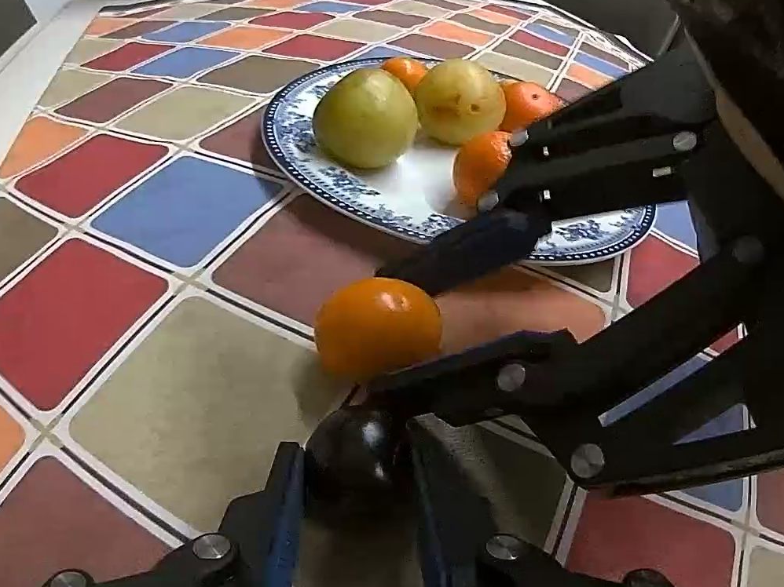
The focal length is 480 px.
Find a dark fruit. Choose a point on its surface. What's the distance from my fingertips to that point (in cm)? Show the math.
Where the fingertips would meet: pixel (355, 461), depth ~ 13.1 cm
Dark fruit: pixel (355, 480), depth ~ 10.7 cm
Ahead = object depth - fingertip depth = 10.7 - 13.1 = -2.4 cm
Right of the fingertips ~ 0.0 cm
Down from the fingertips ~ -0.2 cm
Straight-line distance = sqrt(ahead**2 + right**2 + down**2) = sqrt((-2.4)**2 + 0.0**2 + (-0.2)**2) = 2.4 cm
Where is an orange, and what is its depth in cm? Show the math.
Pixel: (377, 324)
Edge pixels: (316, 346), (436, 304)
Apparent size = sqrt((436 - 316)**2 + (346 - 304)**2) = 127 px
Actual size ~ 3.6 cm
Depth = focal length * actual size / apparent size = 480 * 3.6 / 127 = 13.6 cm
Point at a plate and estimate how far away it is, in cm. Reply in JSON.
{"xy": [408, 200], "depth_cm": 20.1}
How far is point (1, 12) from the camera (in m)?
0.53
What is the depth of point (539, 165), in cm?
12.9
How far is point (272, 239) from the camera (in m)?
0.19
